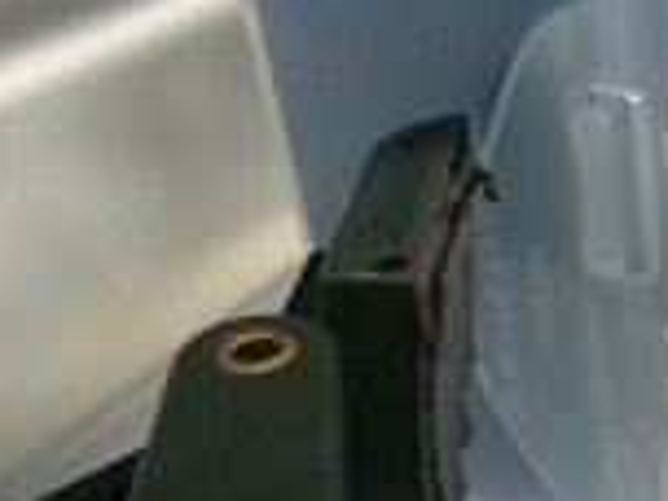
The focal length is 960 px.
Tell me the distance from the camera to the box at [639, 37].
around 0.090 meters
Tell me the distance from the camera to point [446, 270].
around 0.084 meters
Tell me the distance from the camera to point [323, 213].
around 0.161 meters
Tell me the distance from the camera to point [635, 419].
around 0.120 meters
Tell me the distance from the camera to point [120, 195].
around 0.220 meters
Tell me the distance from the camera to point [94, 54].
around 0.241 meters
What is the distance between the camera and point [24, 327]?
around 0.197 meters
What's the length of the vector from the box at [639, 37] to point [213, 169]?
around 0.152 meters
